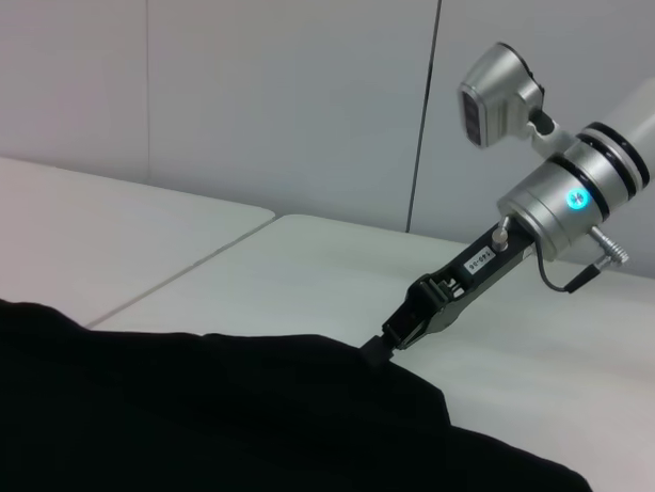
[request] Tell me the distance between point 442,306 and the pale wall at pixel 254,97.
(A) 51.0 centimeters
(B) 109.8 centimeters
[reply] A
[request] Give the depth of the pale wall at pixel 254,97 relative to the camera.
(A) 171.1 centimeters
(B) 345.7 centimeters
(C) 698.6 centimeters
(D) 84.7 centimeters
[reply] D
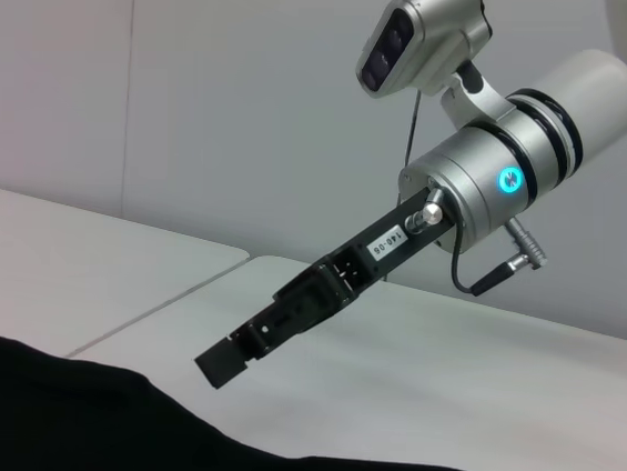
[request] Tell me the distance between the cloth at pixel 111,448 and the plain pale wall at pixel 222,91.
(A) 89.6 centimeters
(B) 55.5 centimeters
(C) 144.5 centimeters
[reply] B
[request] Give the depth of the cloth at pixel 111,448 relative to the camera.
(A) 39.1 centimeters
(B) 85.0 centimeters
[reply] A
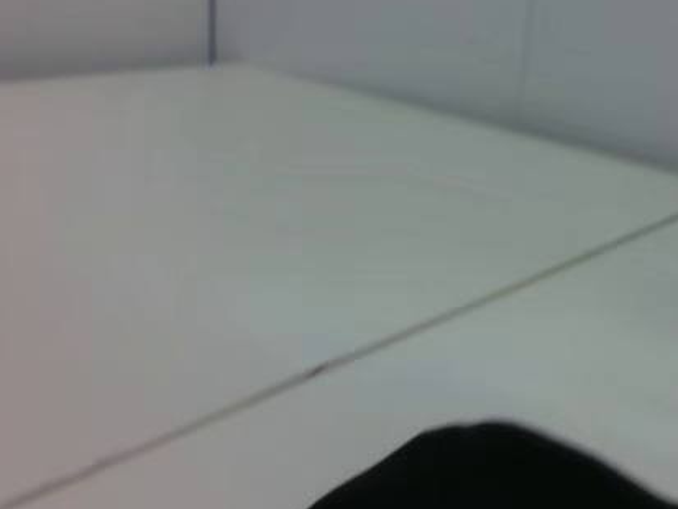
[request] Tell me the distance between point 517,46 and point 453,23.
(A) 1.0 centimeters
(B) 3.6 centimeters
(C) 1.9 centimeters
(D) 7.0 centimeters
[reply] D
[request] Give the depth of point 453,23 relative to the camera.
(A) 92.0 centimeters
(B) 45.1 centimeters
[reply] A
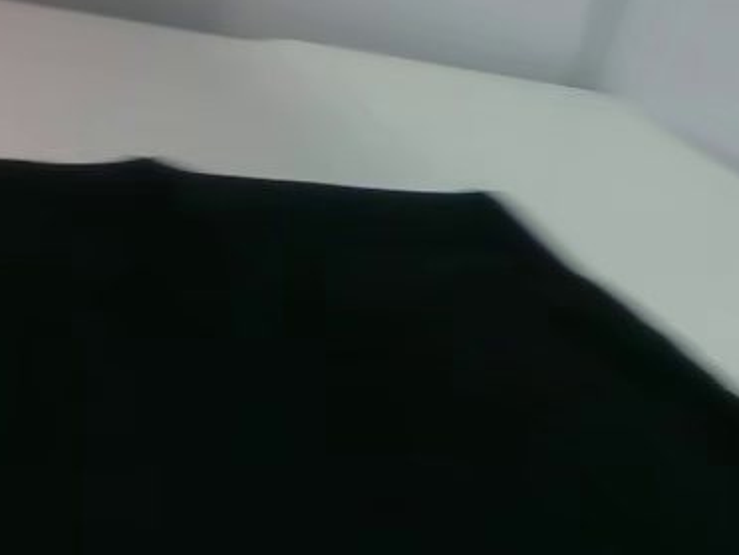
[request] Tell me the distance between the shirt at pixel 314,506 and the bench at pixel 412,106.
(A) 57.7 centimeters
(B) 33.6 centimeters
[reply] A
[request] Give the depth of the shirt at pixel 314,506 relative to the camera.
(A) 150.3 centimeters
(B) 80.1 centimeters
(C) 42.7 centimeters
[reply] C
